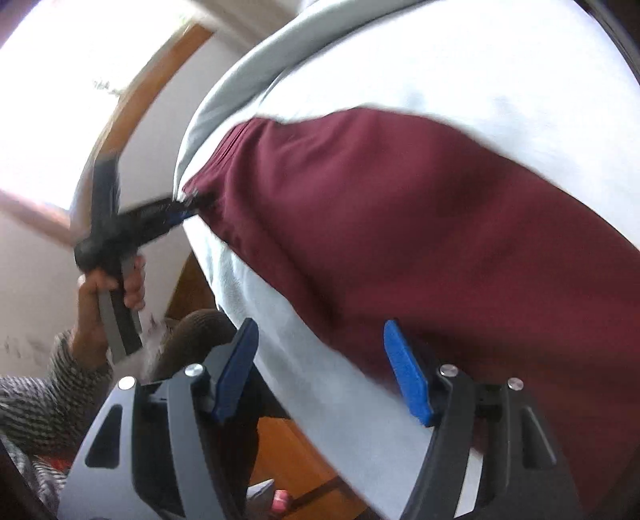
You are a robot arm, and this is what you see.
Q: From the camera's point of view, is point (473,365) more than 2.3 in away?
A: yes
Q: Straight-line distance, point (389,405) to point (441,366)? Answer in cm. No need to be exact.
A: 9
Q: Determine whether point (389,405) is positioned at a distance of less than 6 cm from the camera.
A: no
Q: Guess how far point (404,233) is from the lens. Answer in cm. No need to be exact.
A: 15
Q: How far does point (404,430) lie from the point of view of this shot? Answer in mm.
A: 131
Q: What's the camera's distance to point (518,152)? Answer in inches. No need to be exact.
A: 5
